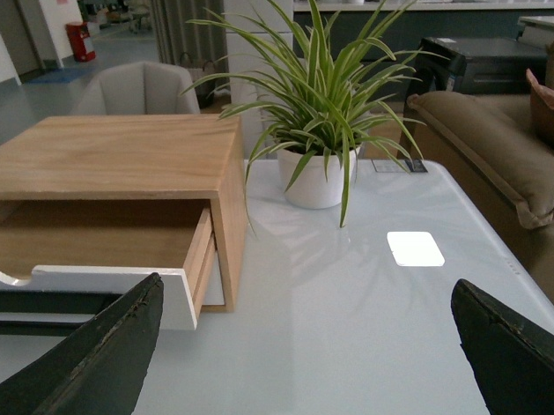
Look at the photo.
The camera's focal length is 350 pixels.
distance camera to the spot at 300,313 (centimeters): 52.4
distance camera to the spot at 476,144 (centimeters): 124.9
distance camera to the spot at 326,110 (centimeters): 62.3
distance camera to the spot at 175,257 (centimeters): 43.3
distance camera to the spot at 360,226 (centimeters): 71.0
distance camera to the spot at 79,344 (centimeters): 7.0
